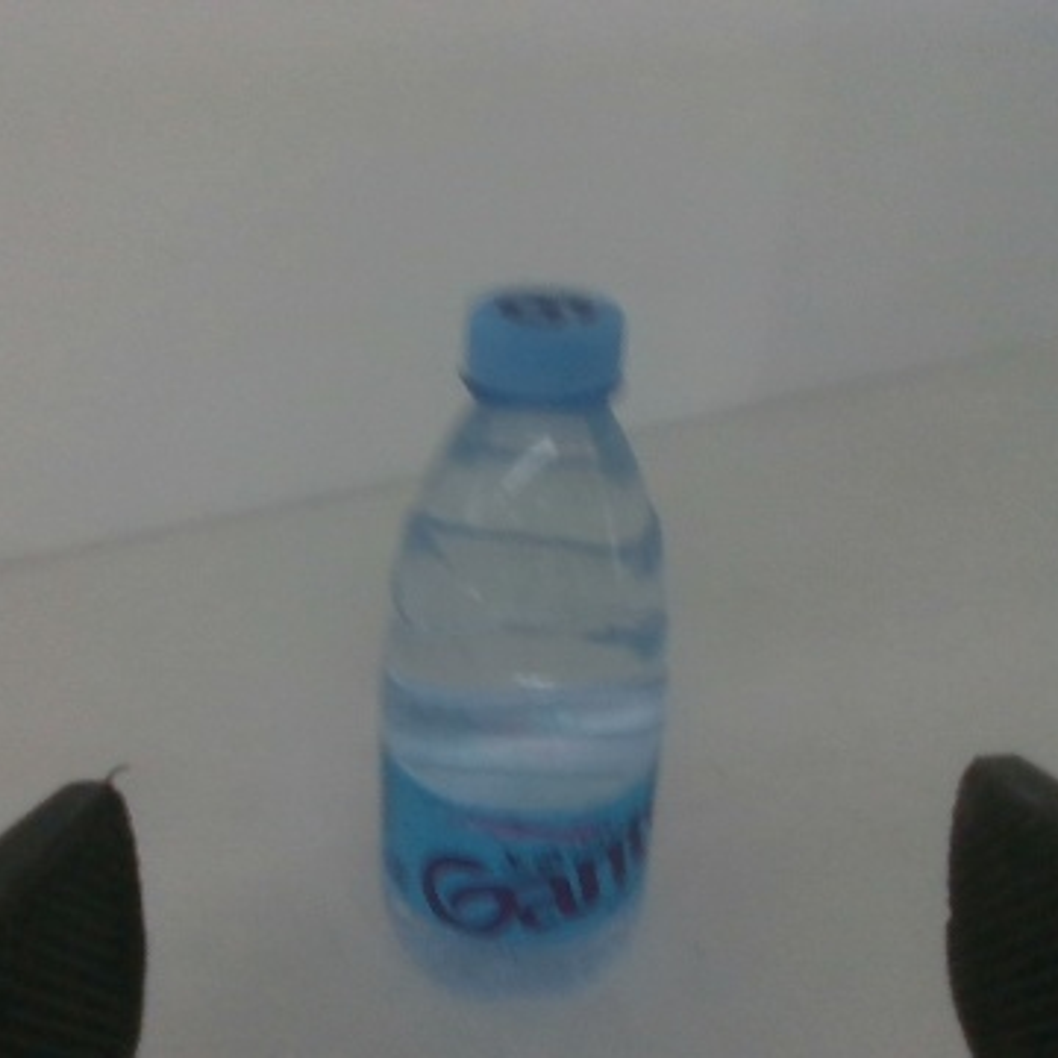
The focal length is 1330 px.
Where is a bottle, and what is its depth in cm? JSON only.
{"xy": [524, 656], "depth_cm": 26.2}
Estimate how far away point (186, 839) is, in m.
0.354
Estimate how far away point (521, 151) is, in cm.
50.3
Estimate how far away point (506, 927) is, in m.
0.290
